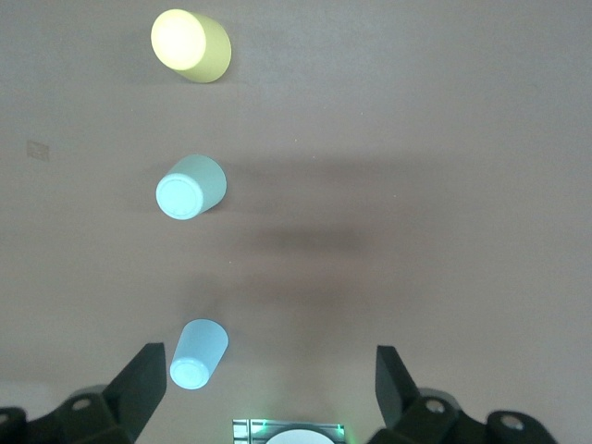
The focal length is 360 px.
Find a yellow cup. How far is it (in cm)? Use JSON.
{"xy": [190, 44], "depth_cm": 36.2}
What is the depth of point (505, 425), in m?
0.10
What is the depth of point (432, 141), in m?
0.47
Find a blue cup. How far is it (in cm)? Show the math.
Pixel: (200, 353)
Opposite edges: (186, 388), (211, 320)
Span in pixels = √((211 − 186)² + (388 − 320)²) = 72 px
Real span ≈ 10.2 cm
Depth = focal length × real span ÷ span in pixels = 360 × 10.2 ÷ 72 = 51.0 cm
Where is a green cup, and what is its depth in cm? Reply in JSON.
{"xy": [190, 184], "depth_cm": 40.8}
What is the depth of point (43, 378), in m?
0.62
